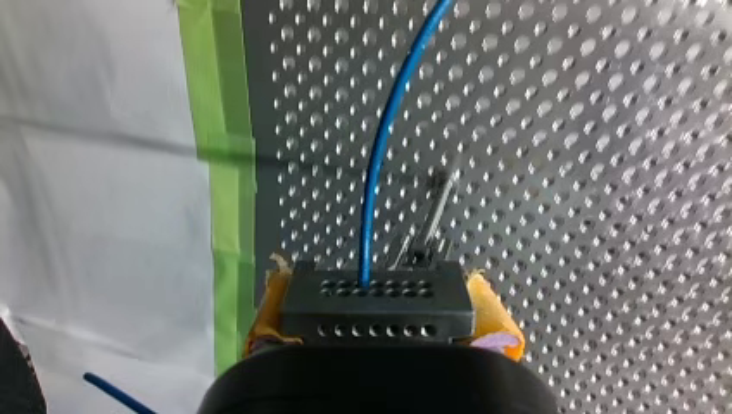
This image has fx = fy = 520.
pixel (x=491, y=49) depth = 13.2 inches
distance from camera to pixel (x=712, y=304) = 14.4 inches
depth reading for pixel (x=239, y=278) = 18.2 inches
pixel (x=389, y=213) depth value = 15.7 inches
pixel (x=425, y=188) depth = 15.1 inches
